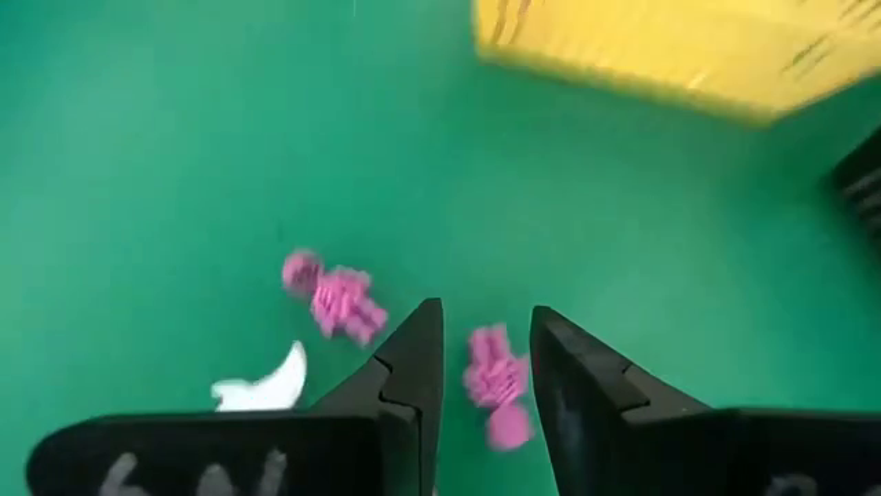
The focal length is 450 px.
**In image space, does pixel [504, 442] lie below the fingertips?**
yes

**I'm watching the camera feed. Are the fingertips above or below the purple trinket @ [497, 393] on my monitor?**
above

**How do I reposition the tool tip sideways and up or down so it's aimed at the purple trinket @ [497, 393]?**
right: 0.2 in, down: 1.4 in

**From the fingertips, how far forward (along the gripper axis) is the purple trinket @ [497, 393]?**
0.7 in

